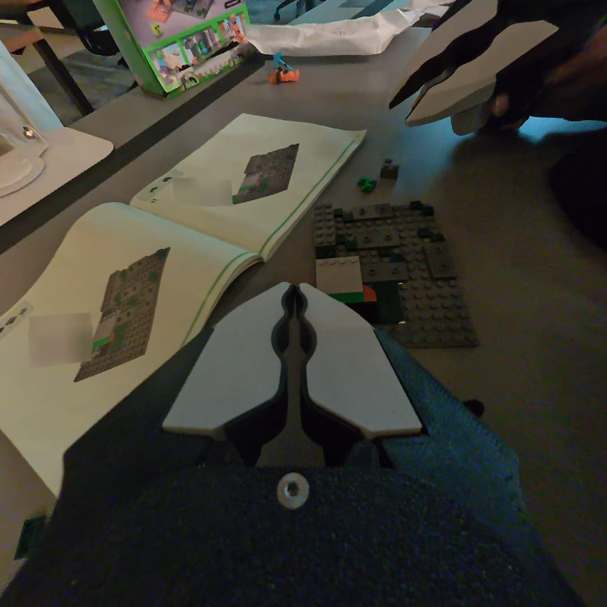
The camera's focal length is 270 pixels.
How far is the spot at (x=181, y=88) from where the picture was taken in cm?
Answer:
Close to 42.3 cm.
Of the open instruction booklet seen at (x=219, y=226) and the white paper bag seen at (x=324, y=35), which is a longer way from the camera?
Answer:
It would be the white paper bag.
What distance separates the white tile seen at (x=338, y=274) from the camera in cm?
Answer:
About 19.9 cm.
